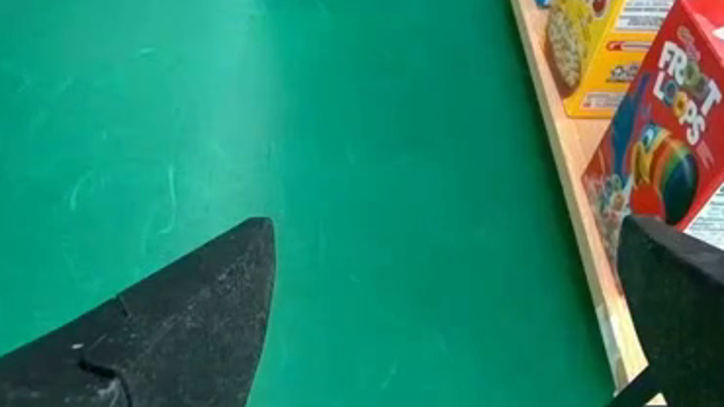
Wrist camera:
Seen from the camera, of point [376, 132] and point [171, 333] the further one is point [376, 132].
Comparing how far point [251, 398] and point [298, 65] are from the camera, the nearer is point [251, 398].
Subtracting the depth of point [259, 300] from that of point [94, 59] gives 31.1 centimetres.
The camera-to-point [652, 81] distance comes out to 25.7 centimetres.
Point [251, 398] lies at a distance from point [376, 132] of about 17.5 centimetres.
